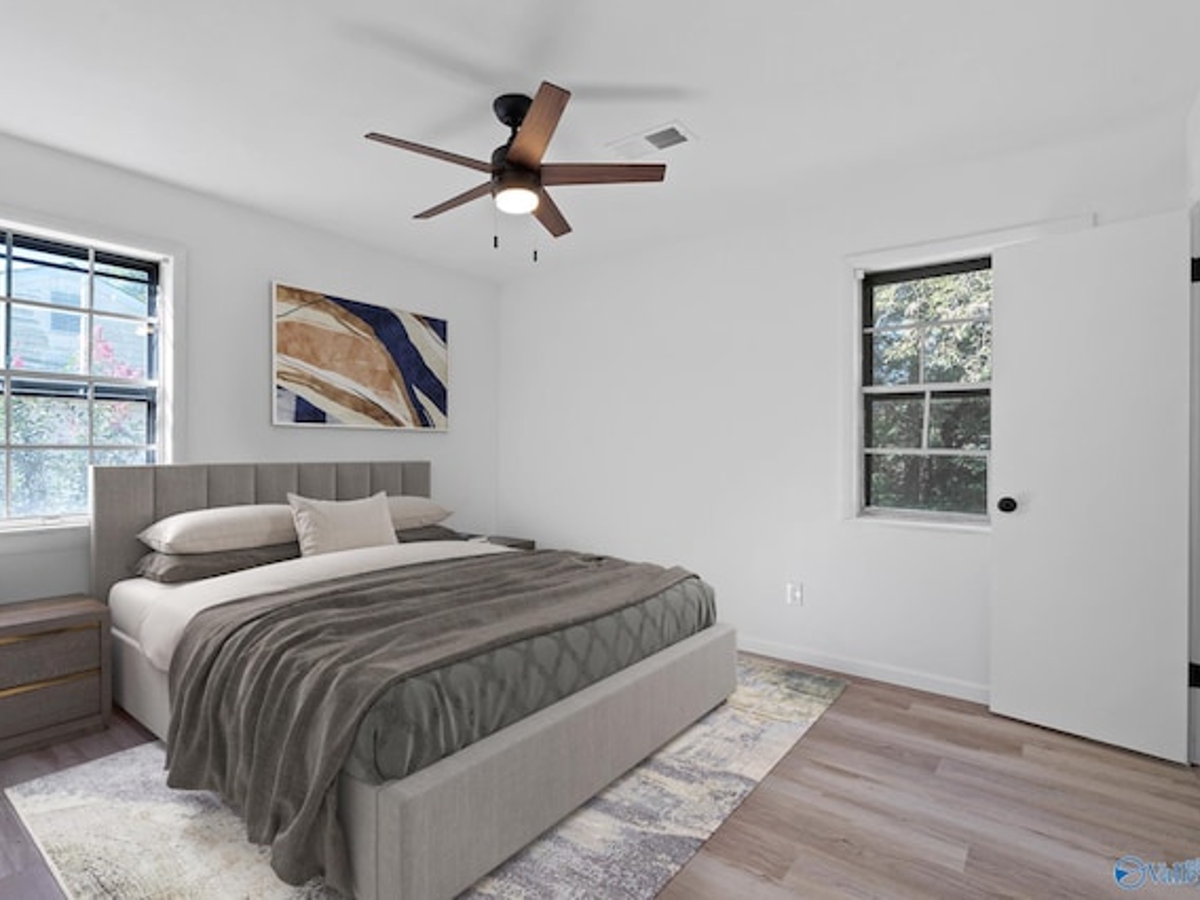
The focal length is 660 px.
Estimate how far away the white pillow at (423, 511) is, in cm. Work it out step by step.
Opposite edges: (391, 518), (450, 510)
Real size: about 36.1 cm
Apparent size = sqrt((450 - 391)^2 + (518 - 510)^2) = 60 px
Distance from the camera = focal length * real size / apparent size = 660 * 36.1 / 60 = 397.1 cm
